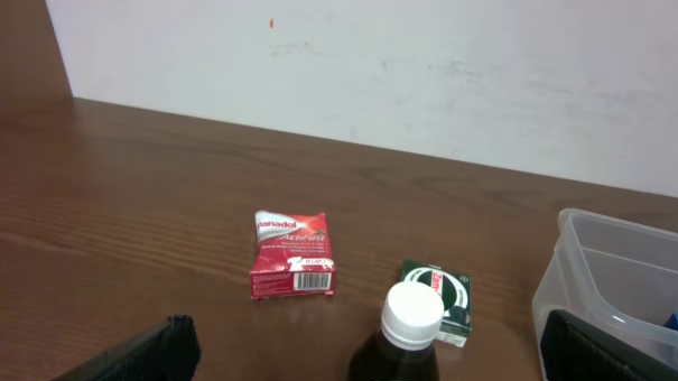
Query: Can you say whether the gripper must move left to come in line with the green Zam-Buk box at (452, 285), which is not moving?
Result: Nope
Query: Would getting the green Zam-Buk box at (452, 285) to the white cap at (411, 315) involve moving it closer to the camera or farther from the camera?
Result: closer
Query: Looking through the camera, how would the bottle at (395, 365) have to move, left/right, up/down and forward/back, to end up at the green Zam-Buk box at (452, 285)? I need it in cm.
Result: right by 6.2, up by 1.1, forward by 13.1
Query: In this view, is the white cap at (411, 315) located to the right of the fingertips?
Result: Yep
